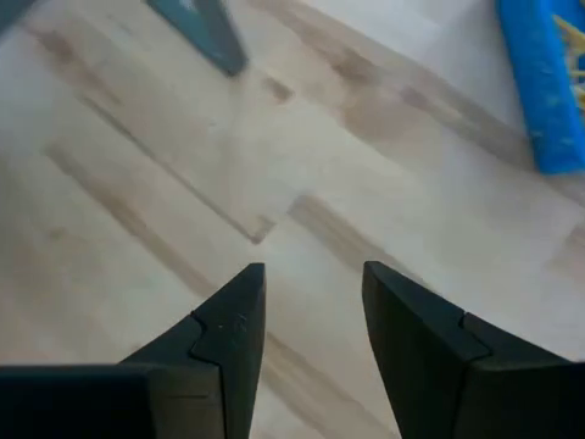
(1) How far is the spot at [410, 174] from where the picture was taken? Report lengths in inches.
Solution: About 8.9 inches.
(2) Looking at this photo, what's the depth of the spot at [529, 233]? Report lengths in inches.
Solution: 8.4 inches from the camera.
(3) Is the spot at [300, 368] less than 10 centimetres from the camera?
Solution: Nope
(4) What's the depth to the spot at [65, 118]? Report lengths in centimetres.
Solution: That's 26.0 centimetres.
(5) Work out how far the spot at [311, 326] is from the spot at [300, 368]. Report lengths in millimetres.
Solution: 23 millimetres
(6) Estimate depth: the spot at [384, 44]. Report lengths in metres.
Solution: About 0.242 metres from the camera.
